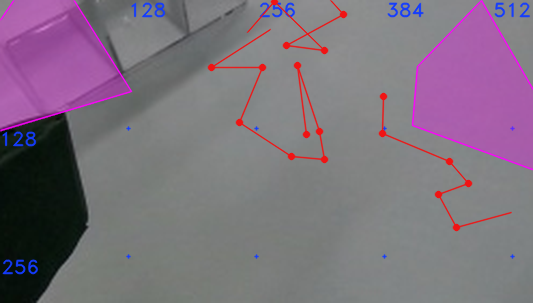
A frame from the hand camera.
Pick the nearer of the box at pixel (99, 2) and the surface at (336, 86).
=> the box at pixel (99, 2)
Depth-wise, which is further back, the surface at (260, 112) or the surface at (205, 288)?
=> the surface at (260, 112)
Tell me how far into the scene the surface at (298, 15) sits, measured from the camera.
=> approximately 268 mm
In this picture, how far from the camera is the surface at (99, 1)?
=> approximately 205 mm
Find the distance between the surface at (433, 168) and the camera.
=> approximately 220 mm
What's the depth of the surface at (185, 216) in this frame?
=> approximately 207 mm
